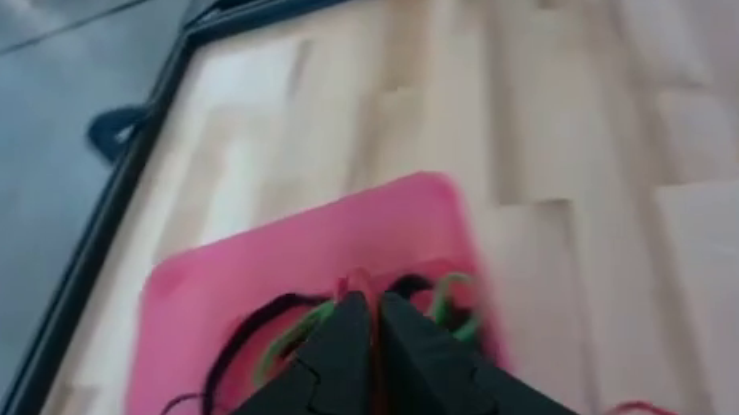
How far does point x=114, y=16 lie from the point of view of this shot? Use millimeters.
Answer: About 2942 mm
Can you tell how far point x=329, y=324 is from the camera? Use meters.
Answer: About 0.088 m
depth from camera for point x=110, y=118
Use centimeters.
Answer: About 49.6 cm
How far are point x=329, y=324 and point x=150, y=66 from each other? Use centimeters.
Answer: About 265.8 cm
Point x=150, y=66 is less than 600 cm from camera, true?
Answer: Yes
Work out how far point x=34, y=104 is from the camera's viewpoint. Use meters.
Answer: About 2.623 m
